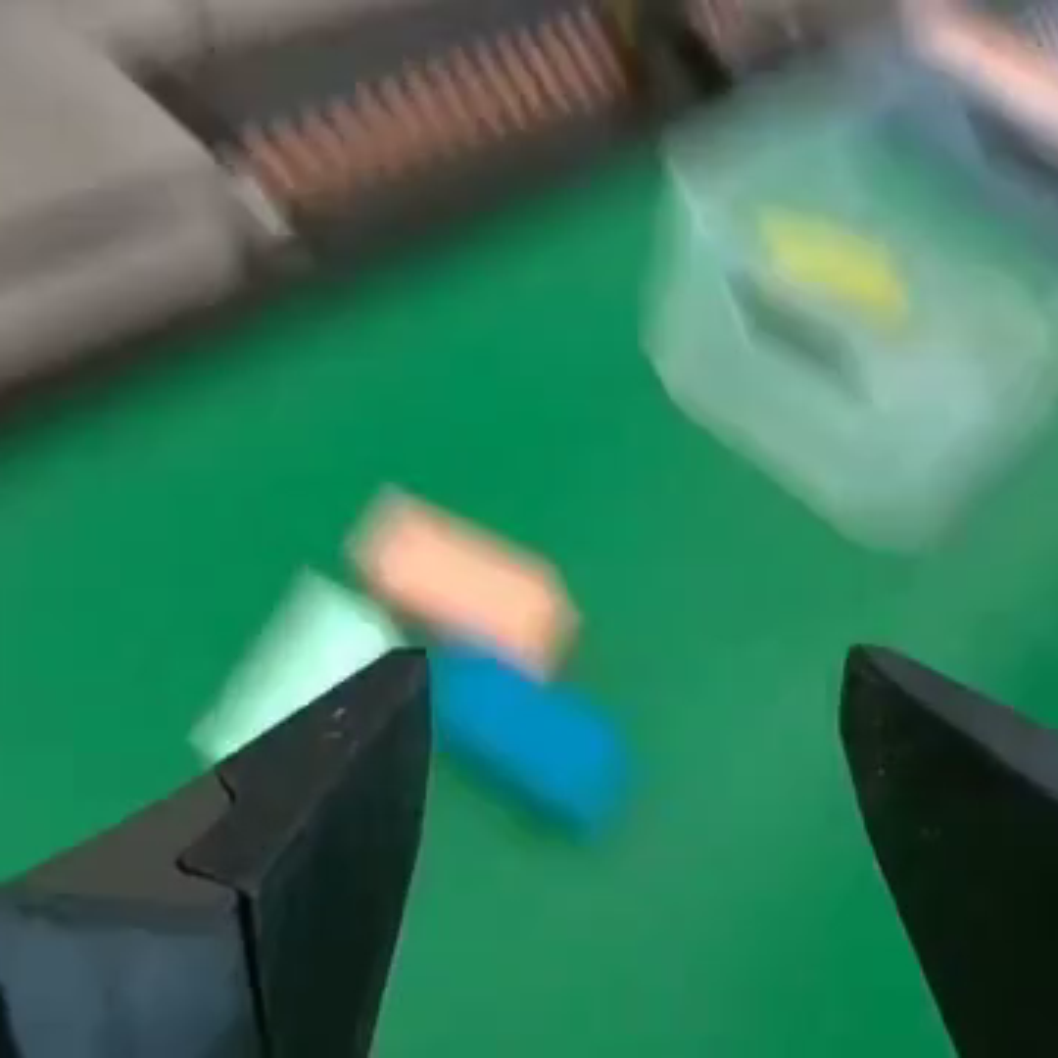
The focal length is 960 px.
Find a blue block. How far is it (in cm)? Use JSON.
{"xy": [521, 730], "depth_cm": 26.8}
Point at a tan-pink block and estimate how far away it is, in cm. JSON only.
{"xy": [442, 571], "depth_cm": 29.3}
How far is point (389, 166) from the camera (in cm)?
43.0
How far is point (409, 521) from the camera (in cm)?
30.1
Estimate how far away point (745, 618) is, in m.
0.317
